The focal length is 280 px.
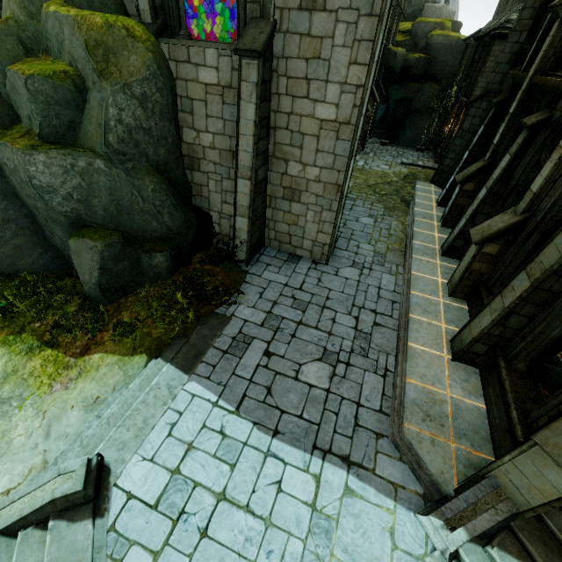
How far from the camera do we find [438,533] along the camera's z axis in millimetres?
4594

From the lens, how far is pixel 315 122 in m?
7.79

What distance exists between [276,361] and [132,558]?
413 centimetres

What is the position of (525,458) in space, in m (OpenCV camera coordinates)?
(3.61, 2.63, 4.15)

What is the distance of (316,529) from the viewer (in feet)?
15.3

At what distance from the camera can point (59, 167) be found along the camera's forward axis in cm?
655

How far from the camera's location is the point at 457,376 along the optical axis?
6.75m

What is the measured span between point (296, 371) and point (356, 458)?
2163 millimetres

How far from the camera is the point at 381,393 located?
21.6 ft

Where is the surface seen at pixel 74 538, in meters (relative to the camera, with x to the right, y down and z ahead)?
(-3.18, 3.96, 4.32)

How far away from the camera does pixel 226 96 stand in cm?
775

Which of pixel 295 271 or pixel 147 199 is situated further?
pixel 295 271

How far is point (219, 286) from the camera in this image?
8648mm

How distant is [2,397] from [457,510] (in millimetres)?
9638

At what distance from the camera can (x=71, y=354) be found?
7273 mm

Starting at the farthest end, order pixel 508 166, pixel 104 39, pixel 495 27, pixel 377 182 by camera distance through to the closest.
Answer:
pixel 495 27 > pixel 377 182 > pixel 508 166 > pixel 104 39

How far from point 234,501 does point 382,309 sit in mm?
6266

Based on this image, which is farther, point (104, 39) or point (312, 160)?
point (312, 160)

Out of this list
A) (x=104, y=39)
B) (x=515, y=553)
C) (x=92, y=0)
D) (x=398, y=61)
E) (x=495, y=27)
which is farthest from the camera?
(x=398, y=61)

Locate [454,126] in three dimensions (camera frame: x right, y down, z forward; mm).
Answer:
(15777, -14099, 25562)

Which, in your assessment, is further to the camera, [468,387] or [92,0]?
[92,0]

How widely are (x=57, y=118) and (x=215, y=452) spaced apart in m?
8.18

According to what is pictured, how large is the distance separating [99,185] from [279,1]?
242 inches
